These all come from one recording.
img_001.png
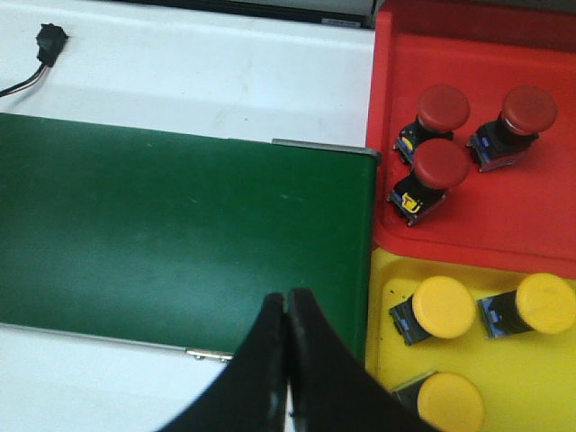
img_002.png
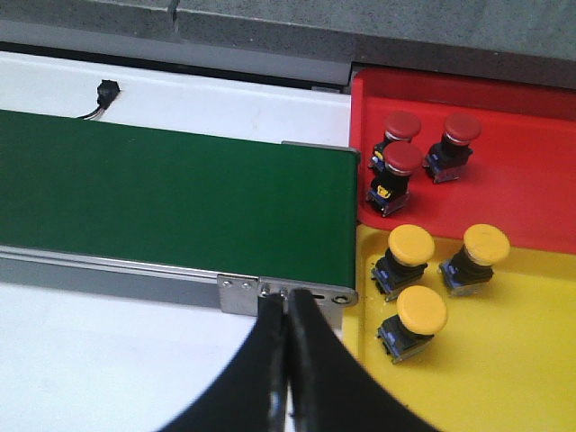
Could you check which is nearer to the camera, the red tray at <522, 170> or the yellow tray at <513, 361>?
yellow tray
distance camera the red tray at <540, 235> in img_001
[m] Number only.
0.363
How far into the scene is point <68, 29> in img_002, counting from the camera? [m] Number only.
0.578
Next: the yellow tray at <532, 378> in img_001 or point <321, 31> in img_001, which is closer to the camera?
yellow tray at <532, 378> in img_001
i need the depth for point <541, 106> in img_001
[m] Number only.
0.320
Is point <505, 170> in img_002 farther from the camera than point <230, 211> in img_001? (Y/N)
Y
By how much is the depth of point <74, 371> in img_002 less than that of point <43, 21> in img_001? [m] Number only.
0.081
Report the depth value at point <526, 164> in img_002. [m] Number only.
0.533
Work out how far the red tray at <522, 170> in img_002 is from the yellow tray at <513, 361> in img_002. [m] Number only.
0.238
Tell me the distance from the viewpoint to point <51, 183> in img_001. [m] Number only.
0.311
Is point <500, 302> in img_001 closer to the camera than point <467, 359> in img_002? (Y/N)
Y
